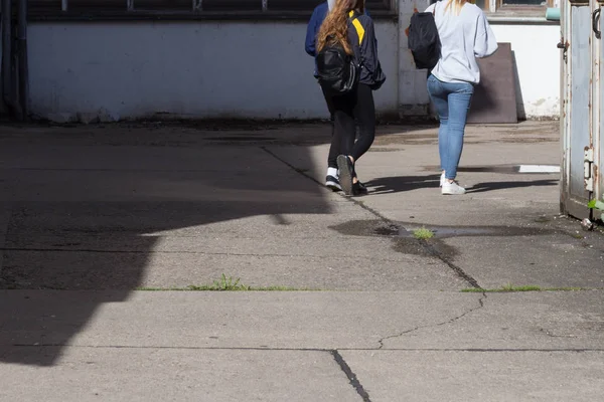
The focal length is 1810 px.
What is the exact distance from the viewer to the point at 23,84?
28.6 m

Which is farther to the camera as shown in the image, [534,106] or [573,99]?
[534,106]

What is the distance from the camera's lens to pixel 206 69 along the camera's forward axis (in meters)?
29.1

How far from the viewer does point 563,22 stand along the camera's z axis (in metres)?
13.0

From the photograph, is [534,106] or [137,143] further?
[534,106]

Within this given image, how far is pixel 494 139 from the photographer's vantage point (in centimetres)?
2499

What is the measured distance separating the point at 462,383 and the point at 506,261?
3856 millimetres

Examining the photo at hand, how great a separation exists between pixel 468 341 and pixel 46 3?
860 inches

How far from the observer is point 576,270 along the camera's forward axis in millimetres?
10237

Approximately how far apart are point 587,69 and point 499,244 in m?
1.68

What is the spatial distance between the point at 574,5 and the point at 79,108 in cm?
1710

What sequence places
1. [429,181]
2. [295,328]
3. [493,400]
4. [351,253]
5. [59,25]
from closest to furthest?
[493,400] < [295,328] < [351,253] < [429,181] < [59,25]

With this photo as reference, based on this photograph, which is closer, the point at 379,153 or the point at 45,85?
the point at 379,153

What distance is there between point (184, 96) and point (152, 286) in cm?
1986

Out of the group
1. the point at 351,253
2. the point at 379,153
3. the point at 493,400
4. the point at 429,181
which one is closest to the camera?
the point at 493,400

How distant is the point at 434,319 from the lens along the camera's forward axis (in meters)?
8.39

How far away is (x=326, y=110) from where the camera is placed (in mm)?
29293

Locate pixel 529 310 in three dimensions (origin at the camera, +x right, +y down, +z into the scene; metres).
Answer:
(1.09, 0.53, 8.70)

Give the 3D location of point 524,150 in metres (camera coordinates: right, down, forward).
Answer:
(2.76, -0.63, 22.37)

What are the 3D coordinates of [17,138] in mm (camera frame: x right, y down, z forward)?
(-3803, -841, 24174)

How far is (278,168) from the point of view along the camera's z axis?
61.9 feet

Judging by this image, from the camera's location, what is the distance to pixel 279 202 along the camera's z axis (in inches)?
572

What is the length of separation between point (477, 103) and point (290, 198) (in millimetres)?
14651
